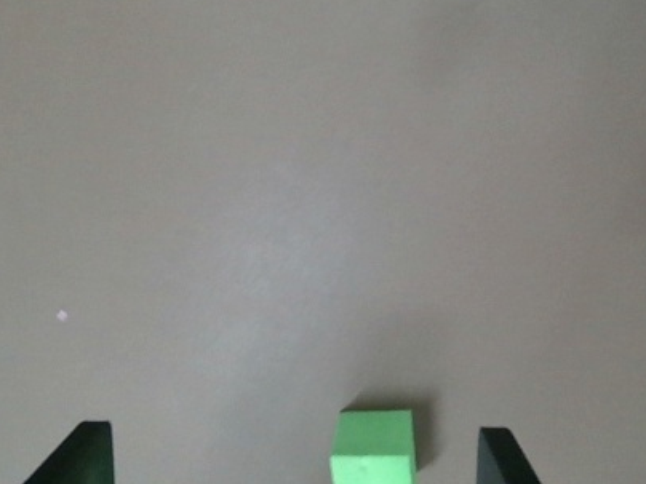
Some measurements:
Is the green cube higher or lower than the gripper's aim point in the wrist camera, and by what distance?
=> down by 14.2 centimetres
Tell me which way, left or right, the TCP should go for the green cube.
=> right
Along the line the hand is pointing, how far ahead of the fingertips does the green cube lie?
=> about 27.8 centimetres
